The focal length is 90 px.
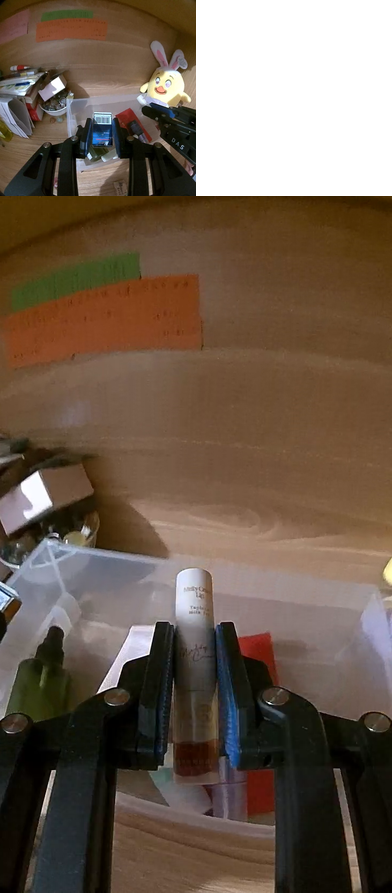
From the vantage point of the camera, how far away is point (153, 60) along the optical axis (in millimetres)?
299

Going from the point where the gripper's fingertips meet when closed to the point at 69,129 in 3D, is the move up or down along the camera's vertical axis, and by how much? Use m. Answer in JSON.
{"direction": "down", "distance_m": 0.022}

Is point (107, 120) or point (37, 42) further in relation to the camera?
point (37, 42)

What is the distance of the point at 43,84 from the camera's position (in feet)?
0.620

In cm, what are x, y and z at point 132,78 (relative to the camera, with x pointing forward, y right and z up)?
(33.9, 13.4, 7.6)

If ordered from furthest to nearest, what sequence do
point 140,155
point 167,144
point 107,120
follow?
1. point 167,144
2. point 107,120
3. point 140,155

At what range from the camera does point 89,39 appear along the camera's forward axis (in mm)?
223

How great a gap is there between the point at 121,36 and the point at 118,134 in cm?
27.2

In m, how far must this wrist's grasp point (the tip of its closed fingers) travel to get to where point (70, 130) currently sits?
0.066

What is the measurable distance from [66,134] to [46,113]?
0.104m

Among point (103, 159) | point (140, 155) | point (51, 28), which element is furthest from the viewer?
point (51, 28)

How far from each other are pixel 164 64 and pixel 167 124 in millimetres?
291

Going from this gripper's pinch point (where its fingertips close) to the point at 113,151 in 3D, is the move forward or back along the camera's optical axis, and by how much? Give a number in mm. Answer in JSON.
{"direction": "forward", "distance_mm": 37}

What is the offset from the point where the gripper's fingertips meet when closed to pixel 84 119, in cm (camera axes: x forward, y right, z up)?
(13.8, -4.5, -3.1)

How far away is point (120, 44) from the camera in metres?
0.248

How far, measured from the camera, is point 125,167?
16.4 centimetres

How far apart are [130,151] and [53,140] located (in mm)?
212

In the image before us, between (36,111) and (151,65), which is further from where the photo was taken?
(151,65)

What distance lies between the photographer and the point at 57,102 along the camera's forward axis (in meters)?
0.230

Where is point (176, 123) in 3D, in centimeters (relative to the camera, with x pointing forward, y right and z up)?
(8.6, 10.4, -3.5)

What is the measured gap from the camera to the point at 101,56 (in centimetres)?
26.5

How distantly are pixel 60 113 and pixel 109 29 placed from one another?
272 millimetres

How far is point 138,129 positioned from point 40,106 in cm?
26.8

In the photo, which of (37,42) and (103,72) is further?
(103,72)

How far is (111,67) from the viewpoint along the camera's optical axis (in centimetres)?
29.3

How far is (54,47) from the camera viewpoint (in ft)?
0.703

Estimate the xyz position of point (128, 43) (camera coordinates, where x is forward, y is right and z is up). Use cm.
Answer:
(24.8, 9.4, 17.5)
